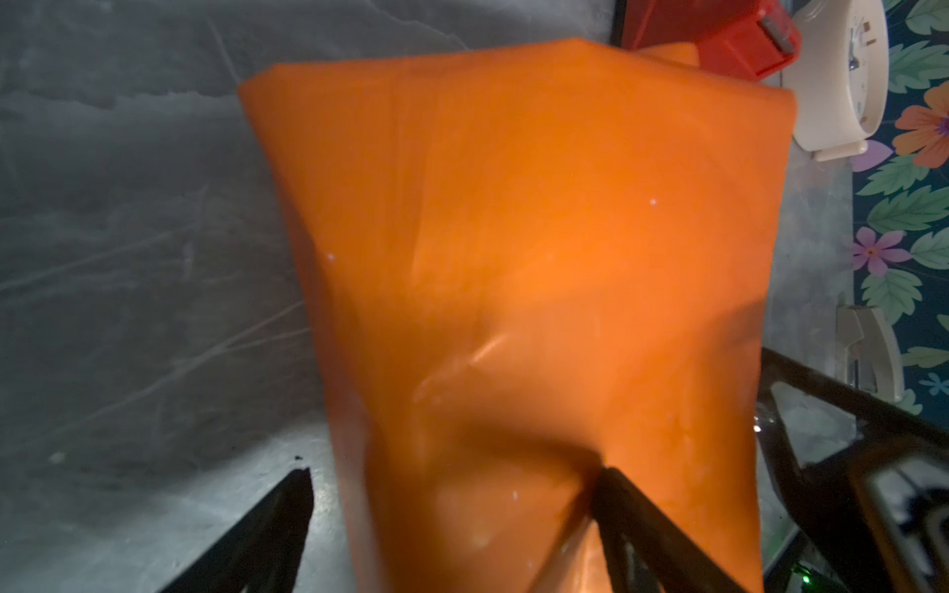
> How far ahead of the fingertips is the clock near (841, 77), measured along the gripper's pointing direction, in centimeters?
25.7 centimeters.
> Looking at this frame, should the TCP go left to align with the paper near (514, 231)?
No.
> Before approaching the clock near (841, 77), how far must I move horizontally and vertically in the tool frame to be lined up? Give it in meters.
0.321 meters right, 0.116 meters up.
